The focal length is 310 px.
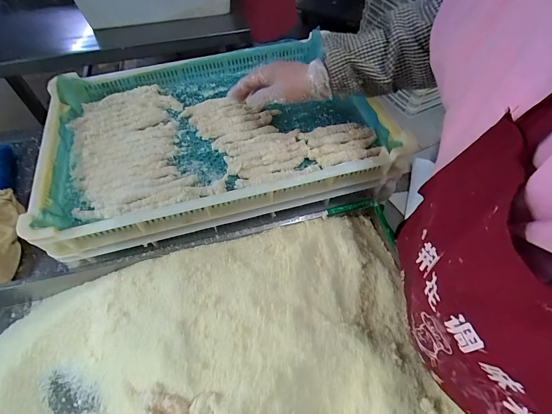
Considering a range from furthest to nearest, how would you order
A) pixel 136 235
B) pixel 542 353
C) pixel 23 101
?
pixel 23 101
pixel 136 235
pixel 542 353

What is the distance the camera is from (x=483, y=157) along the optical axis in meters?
0.245

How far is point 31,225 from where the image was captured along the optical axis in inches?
16.53

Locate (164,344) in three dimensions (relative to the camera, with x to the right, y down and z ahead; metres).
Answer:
(-0.159, 0.196, 0.449)

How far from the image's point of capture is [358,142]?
1.814 feet

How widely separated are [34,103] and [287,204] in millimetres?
1308

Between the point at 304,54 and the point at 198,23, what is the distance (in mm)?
578

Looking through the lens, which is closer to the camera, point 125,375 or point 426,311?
point 426,311

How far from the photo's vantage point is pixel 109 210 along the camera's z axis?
0.479 meters

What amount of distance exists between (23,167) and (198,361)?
64.0 centimetres

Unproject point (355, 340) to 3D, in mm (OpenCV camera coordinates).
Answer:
(109, 183, 432)

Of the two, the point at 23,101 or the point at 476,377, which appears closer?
the point at 476,377

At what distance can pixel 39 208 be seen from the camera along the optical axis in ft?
1.486

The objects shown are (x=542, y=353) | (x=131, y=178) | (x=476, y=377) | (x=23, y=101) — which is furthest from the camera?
(x=23, y=101)

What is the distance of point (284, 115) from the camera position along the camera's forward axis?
2.021 ft

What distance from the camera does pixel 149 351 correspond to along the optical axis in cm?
44.9

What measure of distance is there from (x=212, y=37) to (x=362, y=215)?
0.791 meters

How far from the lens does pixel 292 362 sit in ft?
1.345

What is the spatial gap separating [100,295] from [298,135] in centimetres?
42.3

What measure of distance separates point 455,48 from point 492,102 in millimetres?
101

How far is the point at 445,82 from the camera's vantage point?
0.346 meters

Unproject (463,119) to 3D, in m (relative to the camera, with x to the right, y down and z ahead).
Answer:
(0.177, -0.083, 0.298)
